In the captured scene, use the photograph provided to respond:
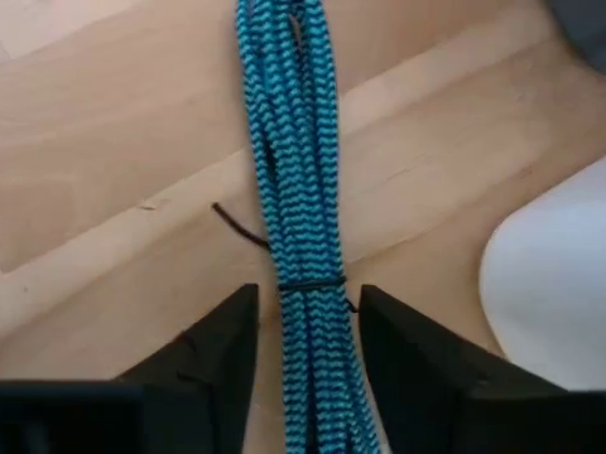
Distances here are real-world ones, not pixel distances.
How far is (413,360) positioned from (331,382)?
36 millimetres

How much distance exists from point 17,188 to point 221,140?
53 millimetres

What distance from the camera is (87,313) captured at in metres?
0.10

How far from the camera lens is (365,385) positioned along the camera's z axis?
11.3cm

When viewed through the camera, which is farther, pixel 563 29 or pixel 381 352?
pixel 563 29

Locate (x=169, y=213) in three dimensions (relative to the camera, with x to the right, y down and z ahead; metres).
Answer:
(-0.035, -0.003, 0.104)

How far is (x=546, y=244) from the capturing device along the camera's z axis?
4.56 inches

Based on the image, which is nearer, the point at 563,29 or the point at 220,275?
the point at 220,275

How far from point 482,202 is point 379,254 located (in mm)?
36

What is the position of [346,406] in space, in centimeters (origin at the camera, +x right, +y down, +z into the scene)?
(1.1, 4.6, 10.5)

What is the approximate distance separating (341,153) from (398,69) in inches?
1.17

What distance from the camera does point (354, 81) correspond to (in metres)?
0.12

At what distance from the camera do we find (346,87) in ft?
0.38

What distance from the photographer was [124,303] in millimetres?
101

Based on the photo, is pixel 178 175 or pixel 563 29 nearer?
pixel 178 175

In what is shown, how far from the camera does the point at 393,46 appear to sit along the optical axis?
0.12 meters

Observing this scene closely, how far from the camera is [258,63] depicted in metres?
0.10
